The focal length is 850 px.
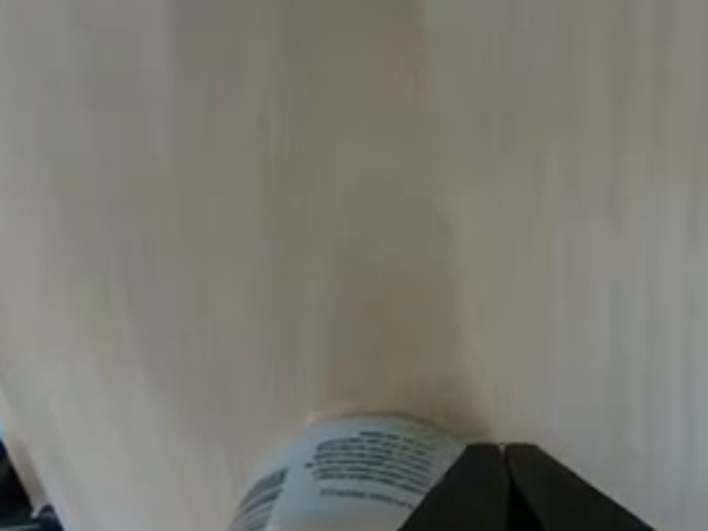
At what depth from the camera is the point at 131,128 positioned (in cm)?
15.0

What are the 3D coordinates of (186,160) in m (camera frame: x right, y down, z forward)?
(-0.028, -0.018, 0.151)

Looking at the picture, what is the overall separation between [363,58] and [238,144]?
2.7 centimetres

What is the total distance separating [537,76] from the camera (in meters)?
0.131

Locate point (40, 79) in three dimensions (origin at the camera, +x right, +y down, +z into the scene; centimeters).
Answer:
(-5.2, -3.1, 15.0)

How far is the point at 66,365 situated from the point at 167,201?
4.7cm

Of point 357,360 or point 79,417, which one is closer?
point 357,360

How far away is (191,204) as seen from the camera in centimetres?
15.4

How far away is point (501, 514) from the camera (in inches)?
3.16

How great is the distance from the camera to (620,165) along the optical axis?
13.3cm

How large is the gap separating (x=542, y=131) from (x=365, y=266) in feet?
0.130

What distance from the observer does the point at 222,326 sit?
0.165 metres

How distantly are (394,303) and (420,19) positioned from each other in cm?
5.0

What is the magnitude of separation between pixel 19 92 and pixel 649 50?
10.4 cm

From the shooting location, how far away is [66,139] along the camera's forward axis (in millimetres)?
154

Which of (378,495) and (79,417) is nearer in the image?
(378,495)

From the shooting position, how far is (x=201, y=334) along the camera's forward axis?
0.167 m

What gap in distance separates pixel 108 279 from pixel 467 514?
105mm

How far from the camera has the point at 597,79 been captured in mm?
129

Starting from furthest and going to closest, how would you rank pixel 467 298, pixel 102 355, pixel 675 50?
pixel 102 355 > pixel 467 298 > pixel 675 50

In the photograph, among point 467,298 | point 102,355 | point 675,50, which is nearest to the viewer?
point 675,50

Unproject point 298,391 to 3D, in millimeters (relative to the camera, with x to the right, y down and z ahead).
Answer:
(-11, 25, 168)

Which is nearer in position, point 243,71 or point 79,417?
point 243,71
